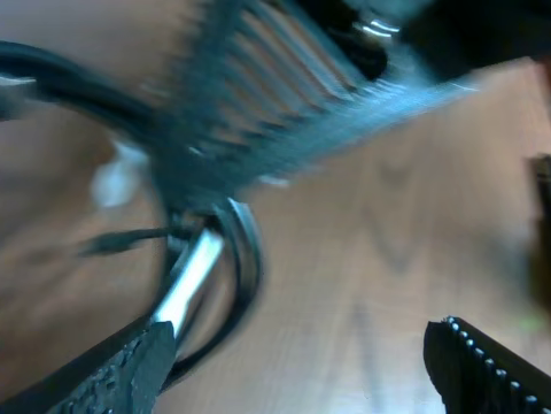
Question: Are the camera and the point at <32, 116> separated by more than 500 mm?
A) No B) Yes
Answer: A) No

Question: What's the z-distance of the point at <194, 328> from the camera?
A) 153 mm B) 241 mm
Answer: B) 241 mm

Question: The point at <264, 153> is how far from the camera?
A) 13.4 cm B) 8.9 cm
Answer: B) 8.9 cm

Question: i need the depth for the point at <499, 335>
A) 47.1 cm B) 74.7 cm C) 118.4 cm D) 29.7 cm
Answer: D) 29.7 cm

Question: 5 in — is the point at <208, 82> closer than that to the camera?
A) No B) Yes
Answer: B) Yes

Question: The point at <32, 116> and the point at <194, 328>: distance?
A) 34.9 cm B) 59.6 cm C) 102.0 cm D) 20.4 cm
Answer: D) 20.4 cm

